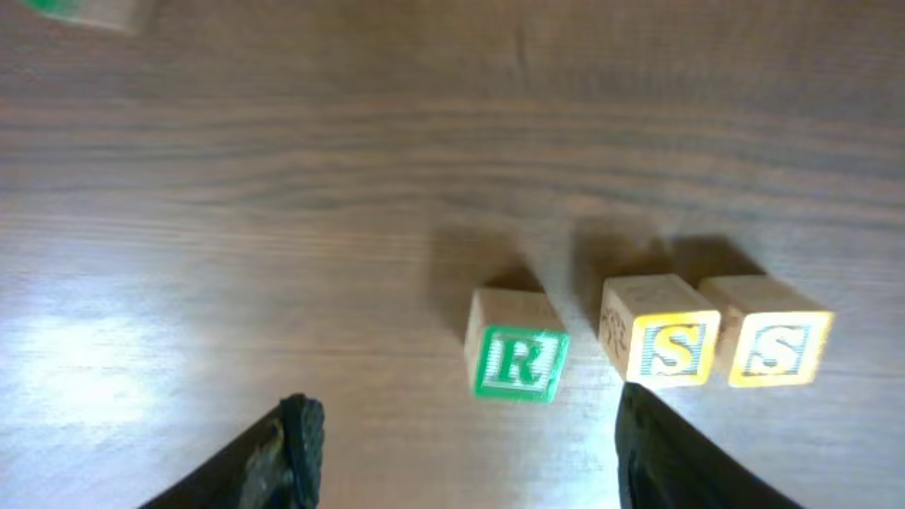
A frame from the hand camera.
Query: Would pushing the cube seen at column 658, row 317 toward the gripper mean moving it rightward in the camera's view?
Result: no
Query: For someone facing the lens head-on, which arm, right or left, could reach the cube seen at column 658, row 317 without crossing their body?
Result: left
